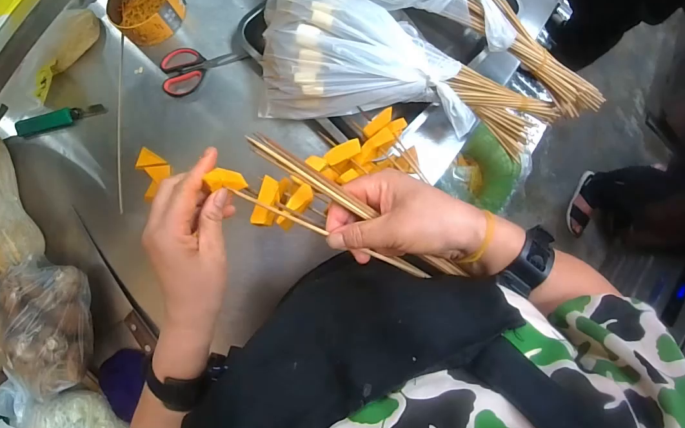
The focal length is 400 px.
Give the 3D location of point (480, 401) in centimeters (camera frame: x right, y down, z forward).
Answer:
(7.2, 9.6, 17.6)

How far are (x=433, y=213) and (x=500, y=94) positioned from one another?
275 mm

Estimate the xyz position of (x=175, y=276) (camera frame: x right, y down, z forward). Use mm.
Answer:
(-123, 49, 274)

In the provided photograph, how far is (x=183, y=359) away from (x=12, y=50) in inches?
13.74

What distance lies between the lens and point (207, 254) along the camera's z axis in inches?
11.32

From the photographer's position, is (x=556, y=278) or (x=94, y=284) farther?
(x=94, y=284)

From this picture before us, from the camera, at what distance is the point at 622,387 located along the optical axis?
164mm

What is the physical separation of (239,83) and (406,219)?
0.394 metres

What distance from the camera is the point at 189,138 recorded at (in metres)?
0.551

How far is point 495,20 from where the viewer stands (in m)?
0.402

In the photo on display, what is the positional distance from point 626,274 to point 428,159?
1.076 m

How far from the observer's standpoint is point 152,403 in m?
0.296

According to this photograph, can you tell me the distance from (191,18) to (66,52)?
0.243 m

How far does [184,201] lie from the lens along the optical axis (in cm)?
28.1

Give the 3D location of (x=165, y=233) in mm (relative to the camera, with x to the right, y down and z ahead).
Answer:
(-129, 16, 271)

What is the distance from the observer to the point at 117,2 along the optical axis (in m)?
0.511

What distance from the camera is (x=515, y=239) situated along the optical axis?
0.979ft

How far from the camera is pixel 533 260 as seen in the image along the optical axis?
0.965ft

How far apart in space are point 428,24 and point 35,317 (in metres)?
0.768
